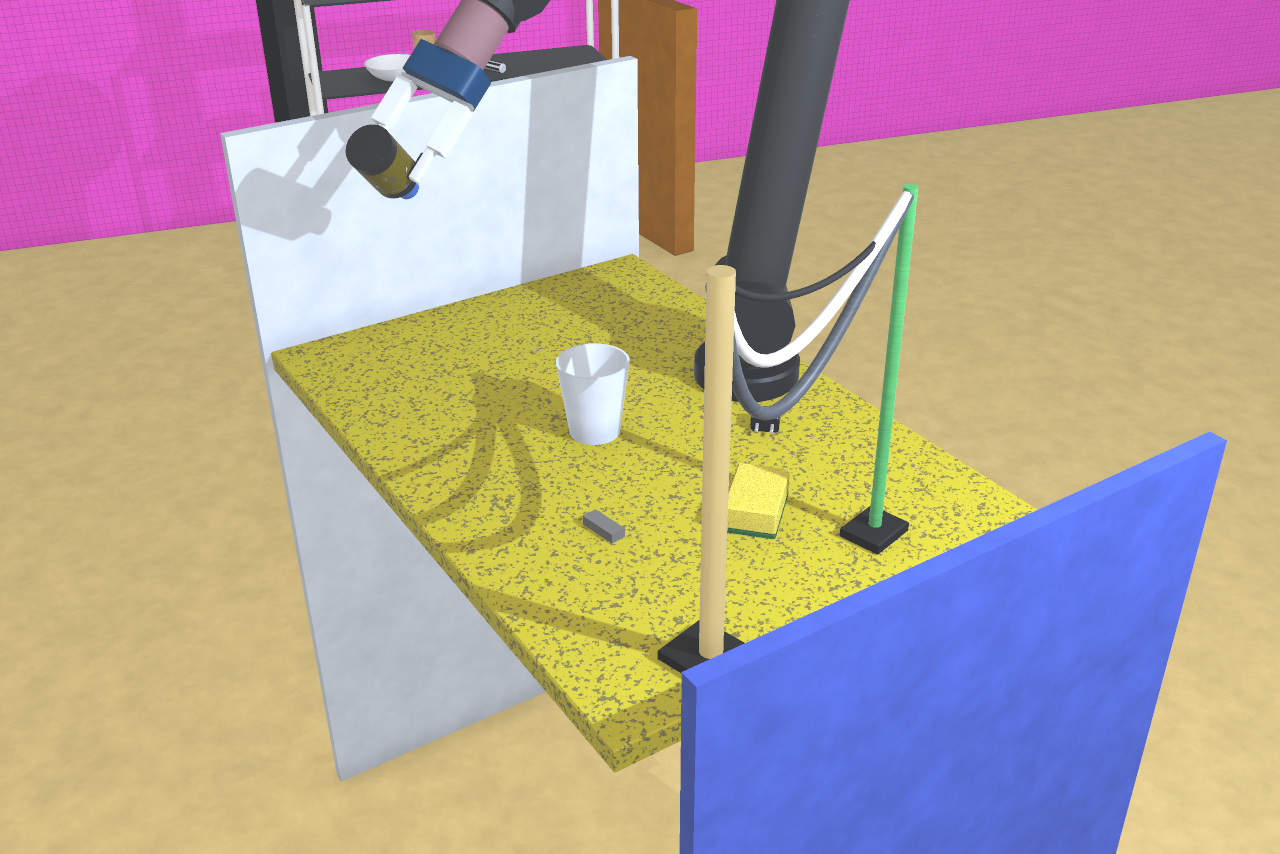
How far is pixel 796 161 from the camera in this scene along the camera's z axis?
1580 mm

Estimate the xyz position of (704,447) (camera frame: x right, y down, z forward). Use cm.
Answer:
(5.7, 1.8, 115.4)

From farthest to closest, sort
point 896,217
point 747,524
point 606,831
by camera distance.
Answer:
point 606,831
point 747,524
point 896,217

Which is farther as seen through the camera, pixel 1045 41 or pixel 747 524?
pixel 1045 41

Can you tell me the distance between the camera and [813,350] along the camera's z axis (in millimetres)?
3644

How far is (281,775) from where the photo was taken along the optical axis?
2309mm

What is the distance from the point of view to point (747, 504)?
146.1cm

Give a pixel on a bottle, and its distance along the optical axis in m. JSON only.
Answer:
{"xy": [381, 161], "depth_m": 1.549}

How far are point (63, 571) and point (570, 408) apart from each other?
1.701 m

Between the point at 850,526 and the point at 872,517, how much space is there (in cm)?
2.7

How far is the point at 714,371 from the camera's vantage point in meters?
1.106

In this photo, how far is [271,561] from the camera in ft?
9.315

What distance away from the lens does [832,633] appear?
1.051 meters

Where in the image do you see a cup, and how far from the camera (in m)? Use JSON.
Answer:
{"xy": [593, 396], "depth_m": 1.588}

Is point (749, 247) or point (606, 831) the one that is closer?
point (749, 247)

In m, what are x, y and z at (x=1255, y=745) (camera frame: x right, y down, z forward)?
(1.110, 0.574, 2.352)

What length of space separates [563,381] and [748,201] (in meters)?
0.321

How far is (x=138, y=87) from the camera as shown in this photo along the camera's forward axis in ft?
13.643

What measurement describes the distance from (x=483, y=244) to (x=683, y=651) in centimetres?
89.0
